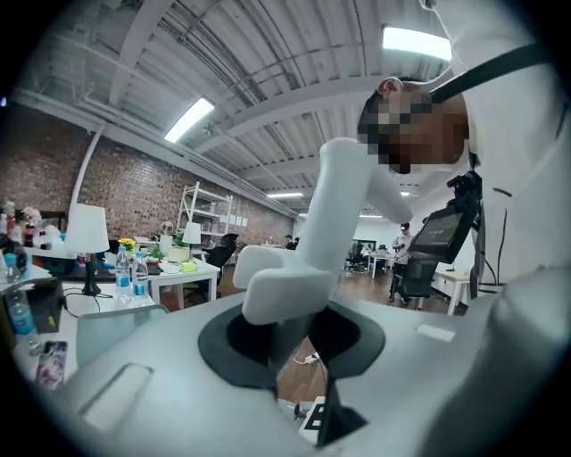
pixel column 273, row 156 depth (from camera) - 3.01 m
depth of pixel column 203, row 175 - 2.93 m
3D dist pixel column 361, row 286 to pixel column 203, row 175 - 4.89 m
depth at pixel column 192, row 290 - 1.67 m
